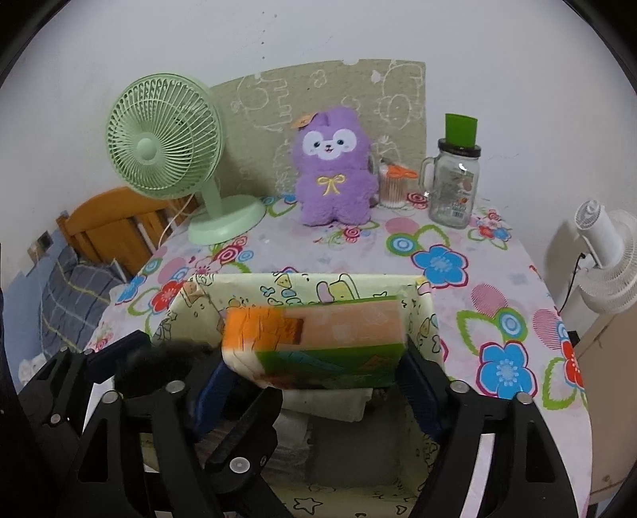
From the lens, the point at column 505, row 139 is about 13 in away.
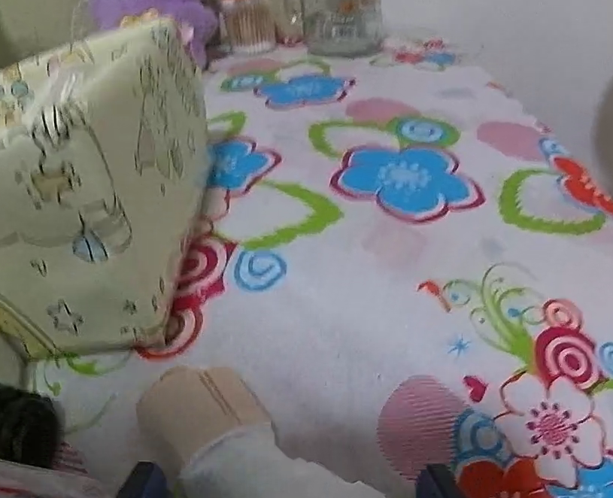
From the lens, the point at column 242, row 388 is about 5 in away.
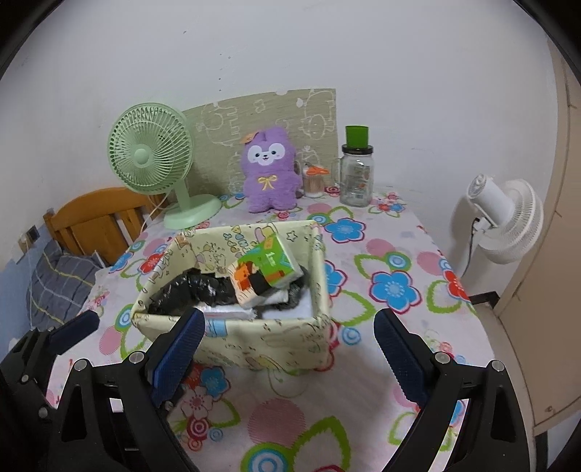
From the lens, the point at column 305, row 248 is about 12 in away.
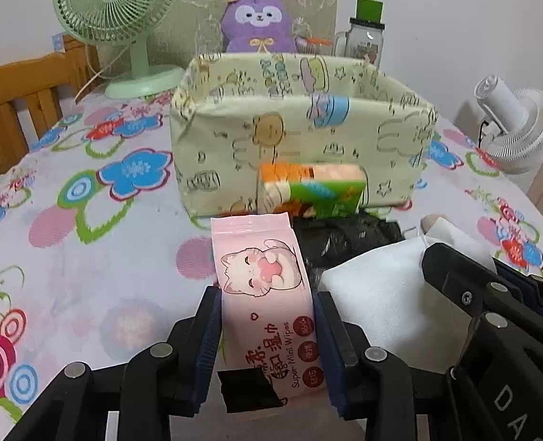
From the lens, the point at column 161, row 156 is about 12 in away.
